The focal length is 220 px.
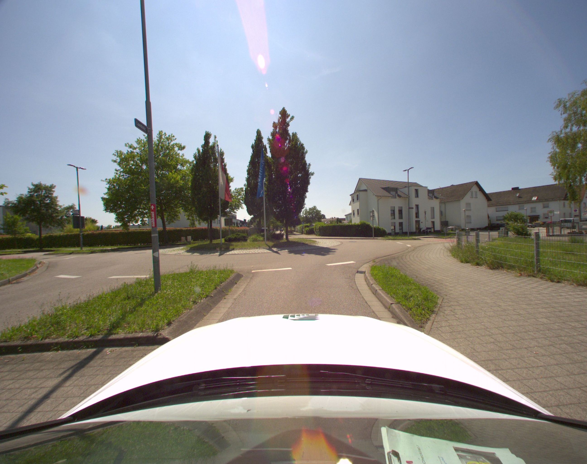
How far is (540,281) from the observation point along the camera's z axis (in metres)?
5.10

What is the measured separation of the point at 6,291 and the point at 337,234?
33.1m

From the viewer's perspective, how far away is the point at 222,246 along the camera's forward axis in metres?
16.5

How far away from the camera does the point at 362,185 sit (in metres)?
44.1

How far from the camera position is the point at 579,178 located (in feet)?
53.9

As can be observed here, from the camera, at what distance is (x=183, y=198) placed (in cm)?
2977

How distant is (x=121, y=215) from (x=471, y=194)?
65229 millimetres

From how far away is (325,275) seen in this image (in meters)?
7.34

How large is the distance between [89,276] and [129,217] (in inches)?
1072

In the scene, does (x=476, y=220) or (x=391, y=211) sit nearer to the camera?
(x=391, y=211)

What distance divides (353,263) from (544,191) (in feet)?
278

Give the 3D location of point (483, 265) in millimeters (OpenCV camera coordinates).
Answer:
(6182, 1151, 7288)

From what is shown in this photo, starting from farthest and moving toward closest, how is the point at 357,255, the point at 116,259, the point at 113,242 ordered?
the point at 113,242 → the point at 116,259 → the point at 357,255

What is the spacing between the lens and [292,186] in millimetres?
19176

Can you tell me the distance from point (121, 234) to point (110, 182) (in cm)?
1278

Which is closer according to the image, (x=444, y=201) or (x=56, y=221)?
(x=56, y=221)

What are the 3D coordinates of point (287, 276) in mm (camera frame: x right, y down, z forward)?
(-347, 1490, 7182)

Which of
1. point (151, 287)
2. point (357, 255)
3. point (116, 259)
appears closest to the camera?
point (151, 287)

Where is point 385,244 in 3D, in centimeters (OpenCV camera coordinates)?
(751, 112, 1874)

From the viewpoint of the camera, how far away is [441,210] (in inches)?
1739

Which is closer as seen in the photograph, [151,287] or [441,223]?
[151,287]

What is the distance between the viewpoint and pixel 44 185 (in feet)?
86.1

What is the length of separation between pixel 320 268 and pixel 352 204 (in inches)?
1563
